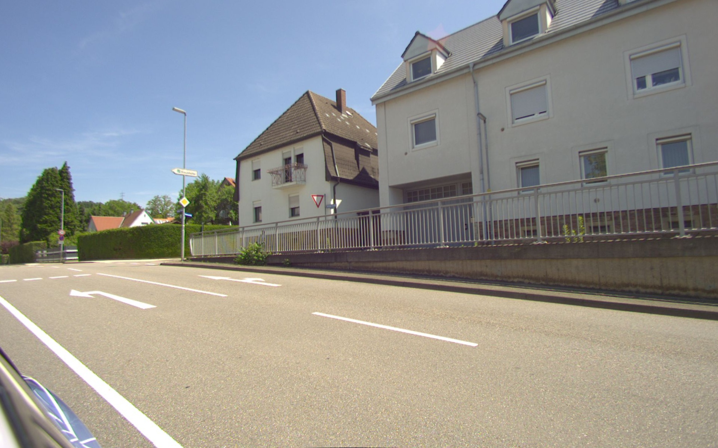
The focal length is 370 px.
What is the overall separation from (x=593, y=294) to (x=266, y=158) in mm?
21131

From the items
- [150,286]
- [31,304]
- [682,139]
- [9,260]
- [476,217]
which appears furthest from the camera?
[9,260]

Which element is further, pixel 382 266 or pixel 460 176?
pixel 460 176

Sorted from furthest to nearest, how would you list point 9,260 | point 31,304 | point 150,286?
point 9,260 → point 150,286 → point 31,304

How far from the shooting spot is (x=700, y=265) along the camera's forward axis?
6.69 metres

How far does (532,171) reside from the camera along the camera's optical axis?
582 inches

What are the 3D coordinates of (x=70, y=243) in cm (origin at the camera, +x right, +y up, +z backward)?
(-3565, -259, -4696)

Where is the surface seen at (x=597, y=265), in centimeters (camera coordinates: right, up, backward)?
(505, -85, -772)

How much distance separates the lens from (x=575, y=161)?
44.2ft

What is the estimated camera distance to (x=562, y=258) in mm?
8128

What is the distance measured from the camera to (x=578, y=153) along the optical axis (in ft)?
44.1

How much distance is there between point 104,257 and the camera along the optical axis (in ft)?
110

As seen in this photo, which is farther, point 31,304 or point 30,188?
point 30,188

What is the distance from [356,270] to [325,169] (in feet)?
33.7

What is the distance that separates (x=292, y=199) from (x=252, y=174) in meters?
4.68

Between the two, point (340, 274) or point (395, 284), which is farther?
point (340, 274)

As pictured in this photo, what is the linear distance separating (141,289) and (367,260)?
6425 millimetres

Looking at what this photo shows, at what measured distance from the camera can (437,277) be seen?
10.1 m

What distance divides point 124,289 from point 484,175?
1336 cm

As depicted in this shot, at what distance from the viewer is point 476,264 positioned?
942cm

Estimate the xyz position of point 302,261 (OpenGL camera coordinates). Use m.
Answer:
(-1.88, -1.41, -13.75)

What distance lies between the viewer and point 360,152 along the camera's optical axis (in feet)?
77.3

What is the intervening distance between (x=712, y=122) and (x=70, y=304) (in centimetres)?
1789
